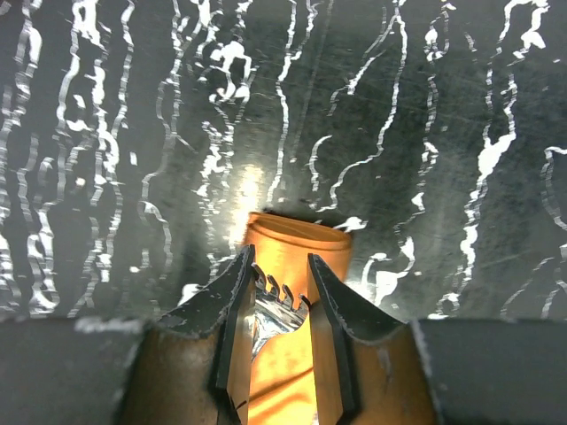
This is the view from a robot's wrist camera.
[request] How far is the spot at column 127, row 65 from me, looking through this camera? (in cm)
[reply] I'd estimate 27.3 centimetres.
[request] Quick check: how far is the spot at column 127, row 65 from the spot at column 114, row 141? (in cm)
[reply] I'd say 6.2 centimetres.
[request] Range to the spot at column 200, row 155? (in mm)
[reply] That's 269 millimetres.
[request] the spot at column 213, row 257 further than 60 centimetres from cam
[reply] nope
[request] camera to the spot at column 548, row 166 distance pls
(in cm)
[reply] The depth is 21.2 centimetres.
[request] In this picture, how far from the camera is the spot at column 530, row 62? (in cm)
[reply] Around 20.7 centimetres.
